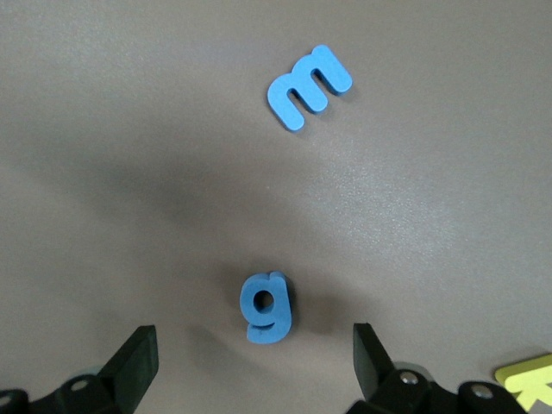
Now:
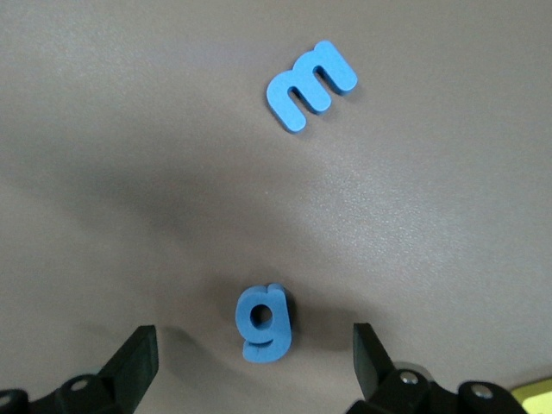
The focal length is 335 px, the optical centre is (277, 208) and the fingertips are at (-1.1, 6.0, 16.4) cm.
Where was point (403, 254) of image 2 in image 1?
[395, 244]
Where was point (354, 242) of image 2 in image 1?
[350, 233]
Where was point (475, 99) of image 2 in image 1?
[465, 98]
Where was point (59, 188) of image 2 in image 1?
[76, 184]
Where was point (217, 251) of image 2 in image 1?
[223, 241]
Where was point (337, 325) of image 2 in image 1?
[334, 310]
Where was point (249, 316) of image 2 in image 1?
[253, 301]
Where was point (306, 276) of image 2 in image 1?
[305, 264]
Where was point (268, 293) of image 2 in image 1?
[270, 280]
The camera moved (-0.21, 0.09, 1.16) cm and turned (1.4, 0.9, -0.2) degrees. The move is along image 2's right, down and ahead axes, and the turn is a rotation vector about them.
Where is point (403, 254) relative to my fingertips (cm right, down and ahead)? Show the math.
Match in image 1: (395, 244)
Lens distortion: small
Without the rotation = (395, 244) rotated by (-1.4, -0.9, 0.2) degrees = (389, 252)
Disparity in x = 389 − 403 = -14 px
Pixels from centre = 389 − 277 = 112 px
Depth = (focal length × move right − pixels from centre × move ahead) / disparity = (335 × (-0.21) − 112 × 1.16) / (-14) = (-70.35 − 129.92) / (-14) = -200.27 / (-14) = 14.3 cm
Right of the camera = (x − centre x) × depth / focal length = (403 − 277) × 14.3 / 335 = 5.4 cm
Down from the camera = (y − centre y) × depth / focal length = (254 − 208) × 14.3 / 335 = 2.0 cm
Offset = (right, down, depth) − fingertips = (5.4, 2.0, 14.3) − (-1.1, 6.0, 16.4) = (6.5, -4.0, -2.1) cm
Between the fingers? no
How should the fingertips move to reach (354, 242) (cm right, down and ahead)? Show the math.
Match in image 1: (350, 233)
Lens distortion: small
Without the rotation = (350, 233) rotated by (-1.4, -0.9, 0.2) degrees = (345, 241)
Disparity in x = 345 − 354 = -9 px, too small to triangulate
Estimated depth ≈ 15.2 cm
Right of the camera = (x − centre x) × depth / focal length = (354 − 277) × 15.2 / 335 = 3.5 cm
Down from the camera = (y − centre y) × depth / focal length = (242 − 208) × 15.2 / 335 = 1.5 cm
Offset = (right, down, depth) − fingertips = (3.5, 1.5, 15.2) − (-1.1, 6.0, 16.4) = (4.6, -4.5, -1.2) cm
Between the fingers? no
